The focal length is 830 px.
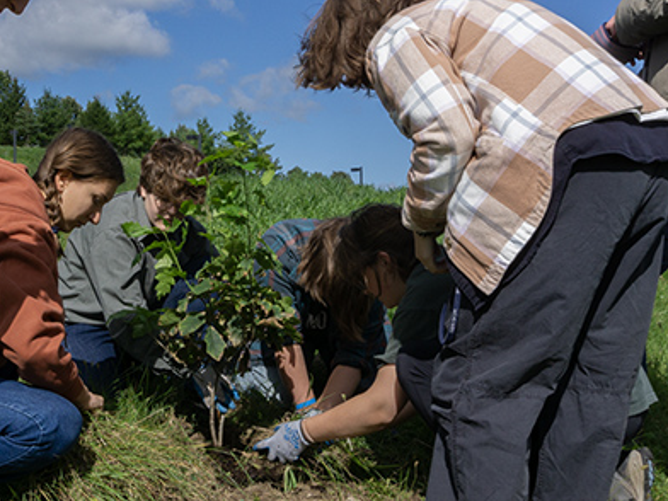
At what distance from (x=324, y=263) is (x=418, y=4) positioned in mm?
1129

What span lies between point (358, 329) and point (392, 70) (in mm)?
1472

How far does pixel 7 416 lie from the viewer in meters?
2.35

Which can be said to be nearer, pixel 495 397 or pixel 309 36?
pixel 495 397

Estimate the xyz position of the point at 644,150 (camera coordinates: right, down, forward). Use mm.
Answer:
(704, -228, 2043)

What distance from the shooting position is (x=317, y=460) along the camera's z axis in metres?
3.06

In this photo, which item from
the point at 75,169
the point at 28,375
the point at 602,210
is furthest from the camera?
the point at 75,169

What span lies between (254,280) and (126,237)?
0.80 meters

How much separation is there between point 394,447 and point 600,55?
69.4 inches

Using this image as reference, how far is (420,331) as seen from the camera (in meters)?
2.84

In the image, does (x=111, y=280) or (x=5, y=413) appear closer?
(x=5, y=413)

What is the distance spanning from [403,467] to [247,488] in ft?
1.94

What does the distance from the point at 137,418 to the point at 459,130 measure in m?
1.77

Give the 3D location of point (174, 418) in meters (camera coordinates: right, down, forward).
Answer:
(-0.63, 0.66, 3.22)

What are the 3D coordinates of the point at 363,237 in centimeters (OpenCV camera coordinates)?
(10, -4, 303)

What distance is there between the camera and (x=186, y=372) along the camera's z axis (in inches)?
123

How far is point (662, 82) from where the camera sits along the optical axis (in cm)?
281

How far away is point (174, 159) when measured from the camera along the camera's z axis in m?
3.38

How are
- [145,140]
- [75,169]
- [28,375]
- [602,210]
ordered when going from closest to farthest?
[602,210] → [28,375] → [75,169] → [145,140]

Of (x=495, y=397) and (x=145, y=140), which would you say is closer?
(x=495, y=397)

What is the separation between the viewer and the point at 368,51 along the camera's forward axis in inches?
87.2

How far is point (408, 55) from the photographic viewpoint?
6.86 feet

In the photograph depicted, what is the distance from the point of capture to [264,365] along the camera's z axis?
3.33 meters
